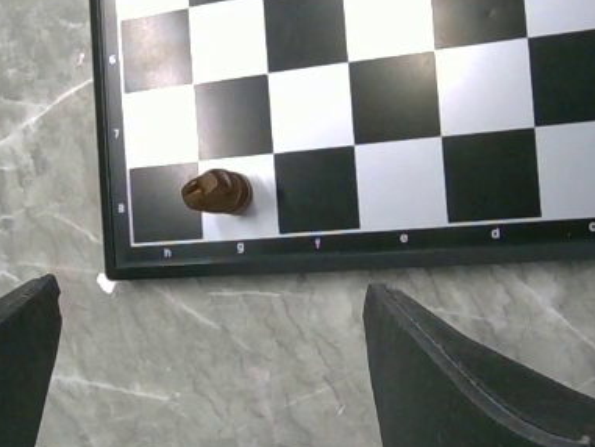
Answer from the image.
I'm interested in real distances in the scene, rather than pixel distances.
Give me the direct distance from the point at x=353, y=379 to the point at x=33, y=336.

The estimated distance from the point at x=33, y=336 to the point at x=353, y=379 is 17.2 cm.

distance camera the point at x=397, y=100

In this image, the depth of the point at x=397, y=100 is roughly 25.4 cm.

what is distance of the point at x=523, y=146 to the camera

Seen from the camera, the point at x=523, y=146 lies at a depth of 24.5 cm.

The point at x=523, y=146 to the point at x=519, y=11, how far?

The point at x=523, y=146 and the point at x=519, y=11 are 4.7 cm apart.

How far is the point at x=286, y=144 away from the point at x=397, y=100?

From the point at x=286, y=144 to the point at x=397, y=100 it is 4.5 cm.

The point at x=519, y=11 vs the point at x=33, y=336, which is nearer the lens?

In this photo, of the point at x=519, y=11 and the point at x=33, y=336, the one closer to the camera is the point at x=33, y=336.

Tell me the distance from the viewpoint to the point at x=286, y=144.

The point at x=286, y=144 appears at a camera distance of 26.4 cm.

